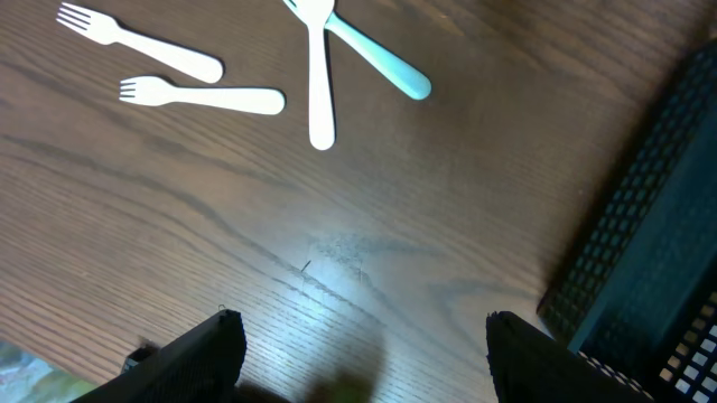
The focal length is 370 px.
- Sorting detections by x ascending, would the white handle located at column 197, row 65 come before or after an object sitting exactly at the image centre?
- before
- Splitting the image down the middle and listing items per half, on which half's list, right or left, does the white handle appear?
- left
